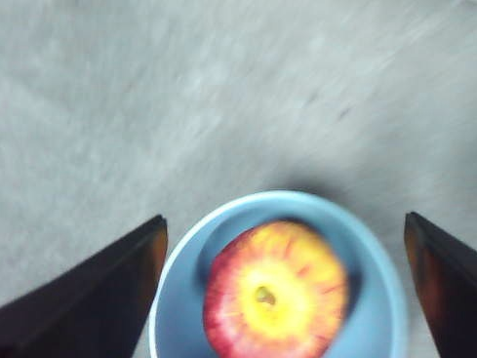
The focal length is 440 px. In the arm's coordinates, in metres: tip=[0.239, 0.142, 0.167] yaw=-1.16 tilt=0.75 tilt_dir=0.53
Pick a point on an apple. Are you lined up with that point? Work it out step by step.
Apple: at (273, 298)
Spot straight below the gripper: (308, 256)
Gap right in the picture ~ -0.016 m
Gap up in the picture ~ -0.019 m
Picture right, in the arm's axes = (cos(yaw), sin(yaw)) = (cos(-1.16), sin(-1.16)) = (0.399, -0.917)
Picture up, in the arm's axes = (-sin(yaw), cos(yaw)) = (0.917, 0.399)
Move = gap right * picture right + gap up * picture up = -0.016 * (0.399, -0.917) + (-0.019) * (0.917, 0.399) = (-0.024, 0.007) m
Target = tip + move = (0.239, 0.142) + (-0.024, 0.007) = (0.215, 0.149) m
Length of the move = sqrt((-0.024)**2 + 0.007**2) = 0.025 m
Lined up (within 0.02 m)? 0.025 >= 0.02, so no
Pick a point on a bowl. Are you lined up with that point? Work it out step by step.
Bowl: at (381, 281)
Spot straight below the gripper: (308, 256)
Gap right in the picture ~ 0.036 m
Gap up in the picture ~ -0.011 m
Picture right, in the arm's axes = (cos(yaw), sin(yaw)) = (cos(-1.16), sin(-1.16)) = (0.399, -0.917)
Picture up, in the arm's axes = (-sin(yaw), cos(yaw)) = (0.917, 0.399)
Move = gap right * picture right + gap up * picture up = 0.036 * (0.399, -0.917) + (-0.011) * (0.917, 0.399) = (0.004, -0.037) m
Target = tip + move = (0.239, 0.142) + (0.004, -0.037) = (0.243, 0.105) m
Length of the move = sqrt(0.004**2 + (-0.037)**2) = 0.037 m
Lined up (within 0.02 m)? 0.037 >= 0.02, so no
